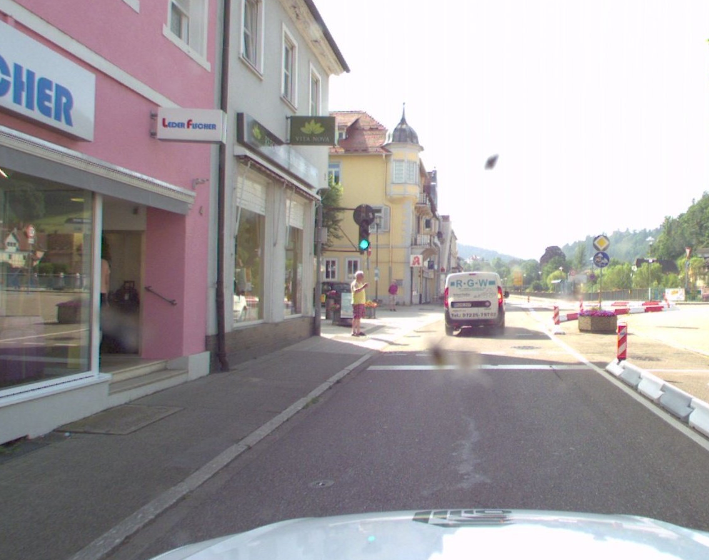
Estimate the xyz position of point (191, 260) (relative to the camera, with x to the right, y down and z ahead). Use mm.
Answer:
(-2326, -277, 9491)

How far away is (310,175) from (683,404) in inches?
422

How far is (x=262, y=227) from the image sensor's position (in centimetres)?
1310

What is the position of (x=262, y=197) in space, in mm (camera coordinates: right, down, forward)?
(-1779, -1671, 12873)

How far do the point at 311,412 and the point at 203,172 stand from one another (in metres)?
4.37

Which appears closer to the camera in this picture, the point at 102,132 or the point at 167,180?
the point at 102,132

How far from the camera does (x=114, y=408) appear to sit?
24.1ft

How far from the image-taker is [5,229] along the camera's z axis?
7.69 m

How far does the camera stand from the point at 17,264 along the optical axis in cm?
766

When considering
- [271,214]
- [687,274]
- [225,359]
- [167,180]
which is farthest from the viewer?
[687,274]

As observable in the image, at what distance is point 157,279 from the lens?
30.6 ft

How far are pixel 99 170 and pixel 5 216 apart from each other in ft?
4.93

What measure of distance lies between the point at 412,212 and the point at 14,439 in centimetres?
3774

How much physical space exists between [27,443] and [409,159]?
37.4 m

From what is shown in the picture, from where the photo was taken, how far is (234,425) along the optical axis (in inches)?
260

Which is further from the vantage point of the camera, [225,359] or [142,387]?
[225,359]

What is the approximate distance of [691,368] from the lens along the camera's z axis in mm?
9787

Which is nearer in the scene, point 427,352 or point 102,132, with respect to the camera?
point 102,132

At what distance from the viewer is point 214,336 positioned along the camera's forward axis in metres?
10.1

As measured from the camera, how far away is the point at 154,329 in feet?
30.6

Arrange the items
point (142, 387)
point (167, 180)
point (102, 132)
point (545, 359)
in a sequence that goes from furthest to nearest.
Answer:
point (545, 359) → point (167, 180) → point (142, 387) → point (102, 132)

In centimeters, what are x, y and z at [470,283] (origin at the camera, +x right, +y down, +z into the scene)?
(339, 10, 1713)

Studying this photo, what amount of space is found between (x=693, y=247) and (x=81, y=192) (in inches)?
1491
